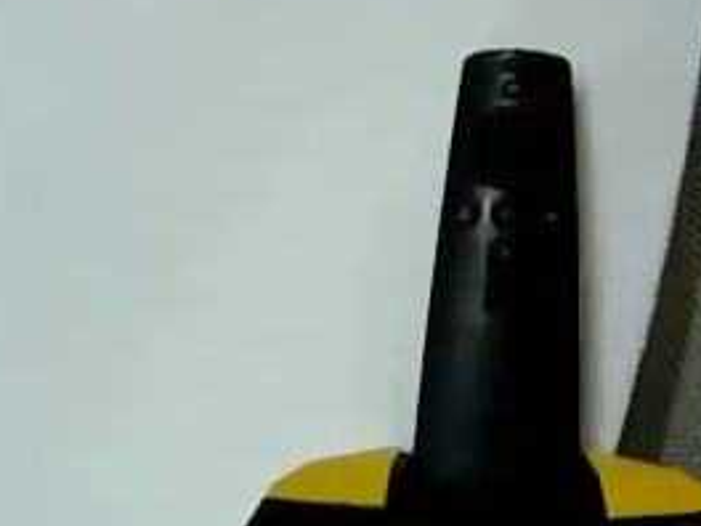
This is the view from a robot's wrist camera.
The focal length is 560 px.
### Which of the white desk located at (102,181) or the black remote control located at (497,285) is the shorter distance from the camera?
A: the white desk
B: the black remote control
B

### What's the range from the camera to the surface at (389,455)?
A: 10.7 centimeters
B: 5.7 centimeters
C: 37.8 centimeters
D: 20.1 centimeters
A

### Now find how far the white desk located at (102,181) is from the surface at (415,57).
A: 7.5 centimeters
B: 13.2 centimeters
B

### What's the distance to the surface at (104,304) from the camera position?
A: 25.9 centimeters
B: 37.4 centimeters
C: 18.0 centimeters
C

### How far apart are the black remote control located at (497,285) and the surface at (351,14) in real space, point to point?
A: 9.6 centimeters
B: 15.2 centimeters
B

